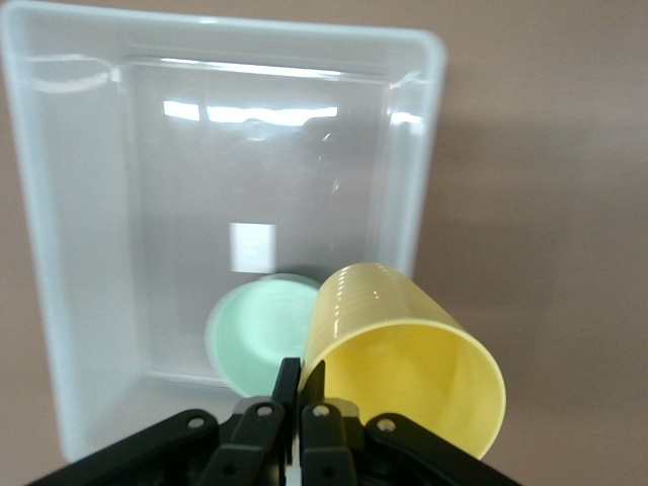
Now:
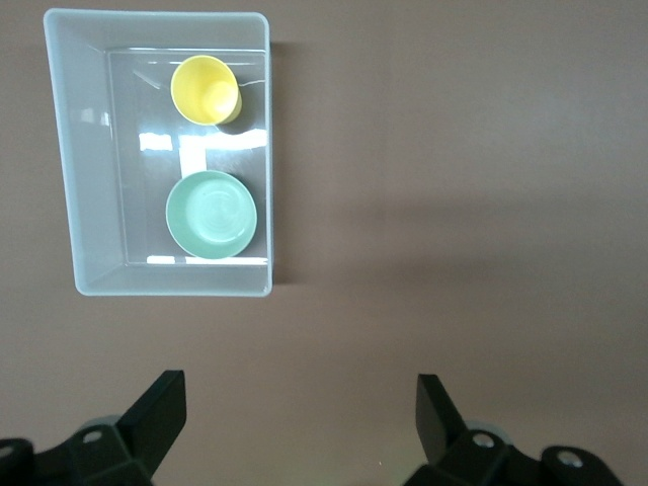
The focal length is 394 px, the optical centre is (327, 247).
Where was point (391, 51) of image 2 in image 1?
[613, 92]
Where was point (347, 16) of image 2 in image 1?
[547, 25]
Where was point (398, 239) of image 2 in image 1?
[556, 382]
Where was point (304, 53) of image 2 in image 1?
[458, 85]
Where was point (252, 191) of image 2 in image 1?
hidden
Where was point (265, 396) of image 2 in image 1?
out of view
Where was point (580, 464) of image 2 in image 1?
on the gripper
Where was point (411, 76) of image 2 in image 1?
[639, 138]
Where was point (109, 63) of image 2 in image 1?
[129, 81]
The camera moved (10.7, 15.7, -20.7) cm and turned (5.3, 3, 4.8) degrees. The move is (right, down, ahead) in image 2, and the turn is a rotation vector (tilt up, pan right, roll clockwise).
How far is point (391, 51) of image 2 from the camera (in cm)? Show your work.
Match in image 1: (613, 92)
Lens distortion: small
Without the rotation = (613, 92) rotated by (-5.3, -3, -4.8) degrees = (563, 116)
Parallax in x = 563 - 391 = 172 px
Pixels from centre = 563 - 327 = 236 px
Depth = (focal length · move right - pixels from centre · move ahead) / parallax = (394 · 10.7 - 236 · (-20.7)) / 172 = (4215.8 - (-4885.2)) / 172 = 9101 / 172 = 52.9 cm
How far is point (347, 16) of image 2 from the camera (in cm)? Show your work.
Match in image 1: (547, 25)
Lens distortion: small
Without the rotation = (547, 25) rotated by (-5.3, -3, -4.8) degrees = (495, 60)
Parallax in x = 495 - 347 = 148 px
Pixels from centre = 495 - 327 = 168 px
Depth = (focal length · move right - pixels from centre · move ahead) / parallax = (394 · 10.7 - 168 · (-20.7)) / 148 = (4215.8 - (-3477.6)) / 148 = 7693.4 / 148 = 52.0 cm
